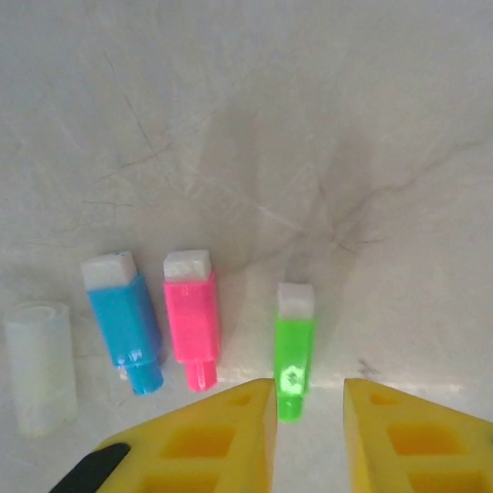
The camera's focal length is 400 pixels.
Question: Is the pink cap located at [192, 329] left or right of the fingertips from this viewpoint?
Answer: Left

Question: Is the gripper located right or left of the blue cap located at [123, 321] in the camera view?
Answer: Right

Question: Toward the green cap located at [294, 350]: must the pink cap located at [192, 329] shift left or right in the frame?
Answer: Right

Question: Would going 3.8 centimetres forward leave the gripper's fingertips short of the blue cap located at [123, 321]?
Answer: No

